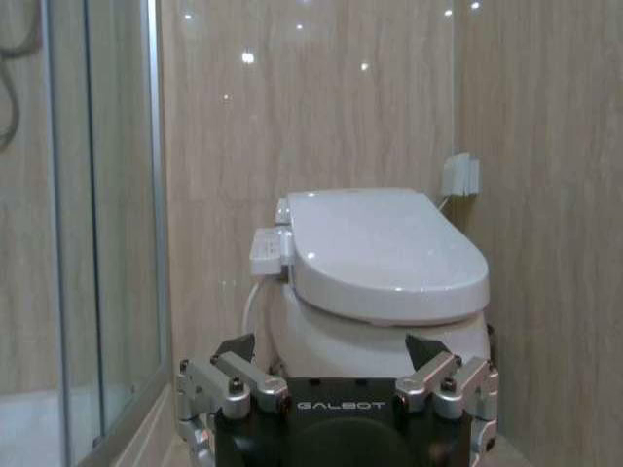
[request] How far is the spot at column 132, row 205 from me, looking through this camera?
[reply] 1067 millimeters.
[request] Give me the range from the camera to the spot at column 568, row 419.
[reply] 797 millimeters.
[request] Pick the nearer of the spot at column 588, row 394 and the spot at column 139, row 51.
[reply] The spot at column 588, row 394.
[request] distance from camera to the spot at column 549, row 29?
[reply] 835 millimeters.
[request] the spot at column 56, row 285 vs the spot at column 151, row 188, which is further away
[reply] The spot at column 151, row 188.
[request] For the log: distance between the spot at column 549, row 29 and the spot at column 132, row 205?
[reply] 1305 millimeters.
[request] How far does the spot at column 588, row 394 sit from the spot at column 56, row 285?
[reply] 1181 millimeters.
